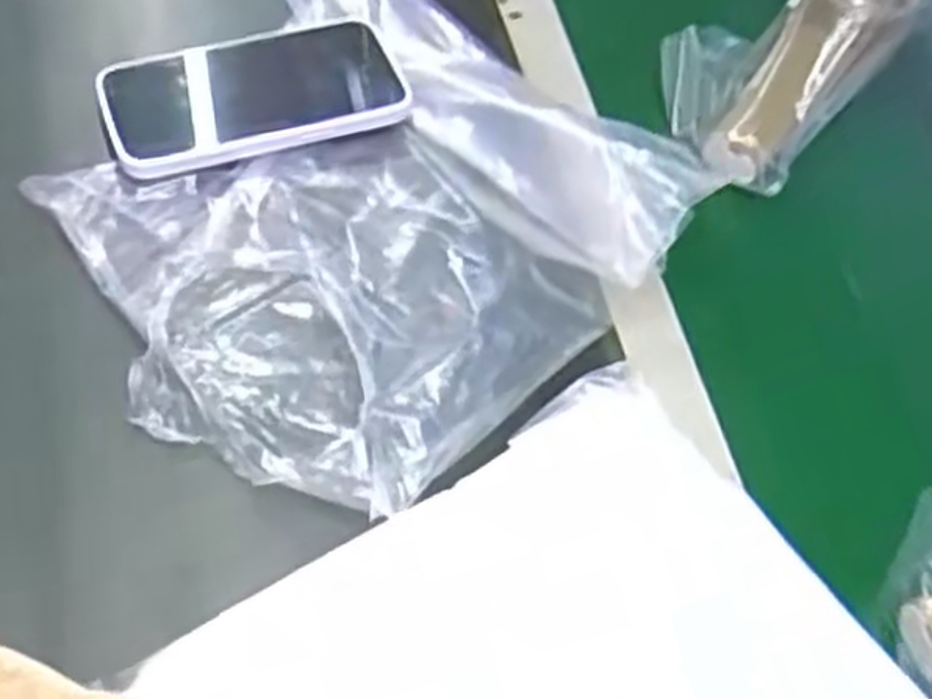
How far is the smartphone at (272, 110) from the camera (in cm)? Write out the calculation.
Edges: (104, 130), (395, 66)
Real size across the view ≈ 15.0 cm
Size in the image = sqrt((395 - 104)^2 + (130 - 66)^2) = 298 px
Focal length ≈ 1140 px
Depth = focal length * real size / size in the image = 1140 * 15.0 / 298 = 57.4 cm
